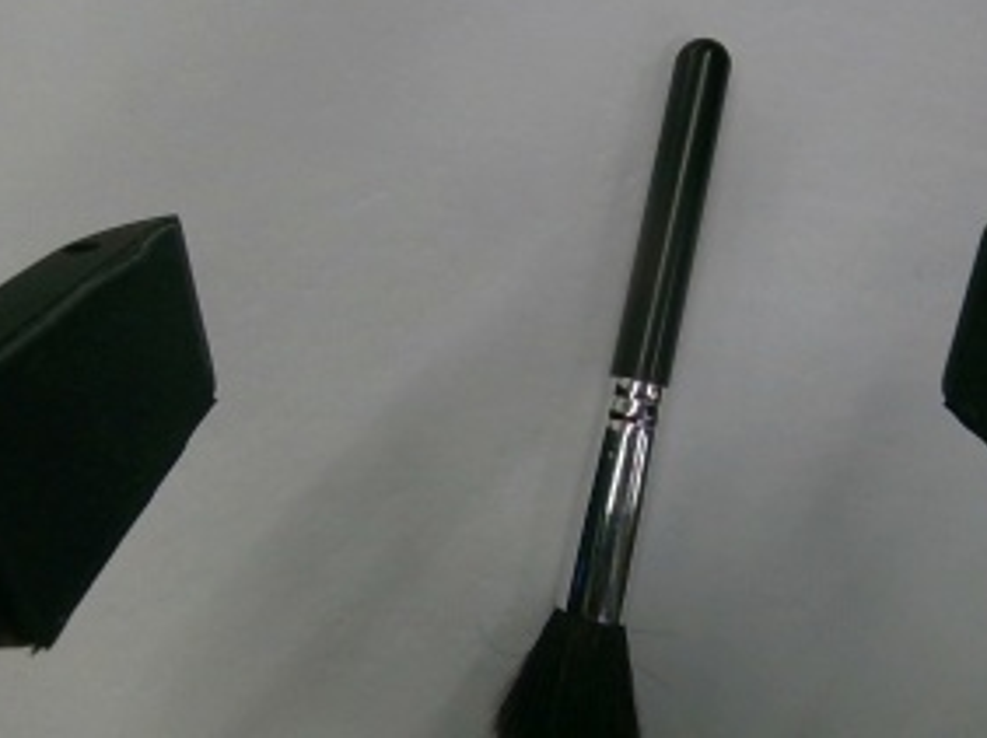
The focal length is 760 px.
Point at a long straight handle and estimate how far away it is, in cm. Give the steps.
Location: (701, 64)
Edges: (639, 381), (710, 38)
Size in the image = √((710 - 639)² + (381 - 38)²) = 350 px
Real size ≈ 7.4 cm
Distance from the camera = focal length · real size / size in the image = 760 · 7.4 / 350 = 16.1 cm
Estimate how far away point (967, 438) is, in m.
0.16
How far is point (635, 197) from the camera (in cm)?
16.4
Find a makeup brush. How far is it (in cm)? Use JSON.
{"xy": [568, 701], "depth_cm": 14.0}
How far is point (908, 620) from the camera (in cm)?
15.1
